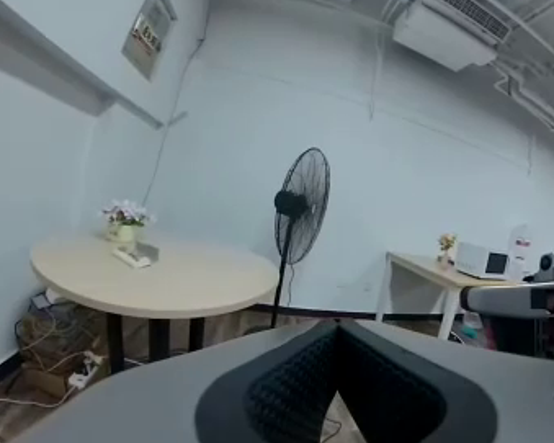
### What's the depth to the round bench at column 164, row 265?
about 3.0 ft

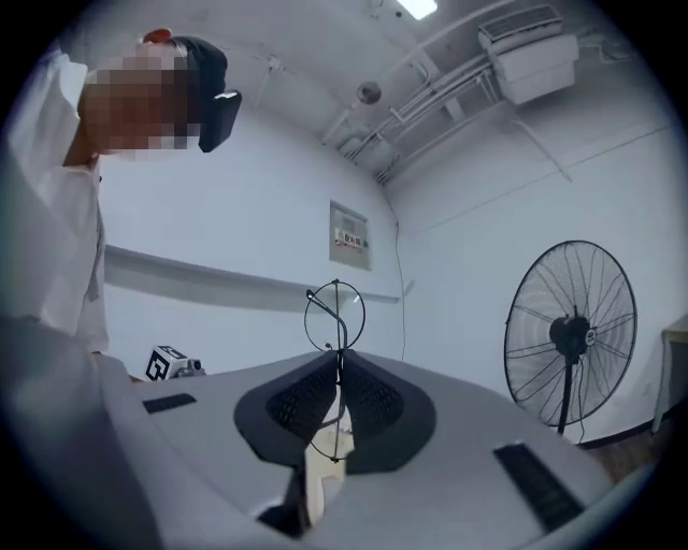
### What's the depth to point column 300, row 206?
about 3.6 ft

